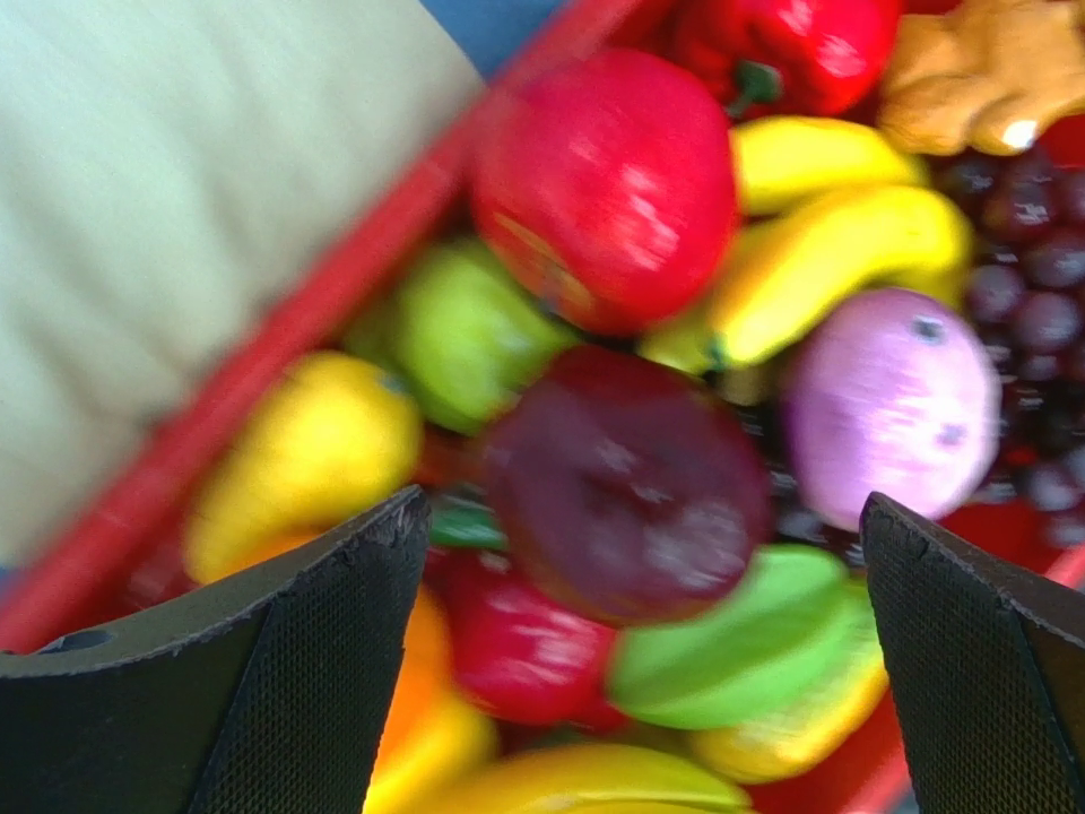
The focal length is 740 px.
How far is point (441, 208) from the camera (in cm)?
22.8
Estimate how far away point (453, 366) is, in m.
0.24
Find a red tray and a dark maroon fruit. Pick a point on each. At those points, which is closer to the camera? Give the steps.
Red tray: at (107, 572), depth ≈ 22.6 cm
Dark maroon fruit: at (996, 284), depth ≈ 25.7 cm
Compare the depths: 22.6 < 25.7
Closer: red tray
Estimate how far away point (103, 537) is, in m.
0.21
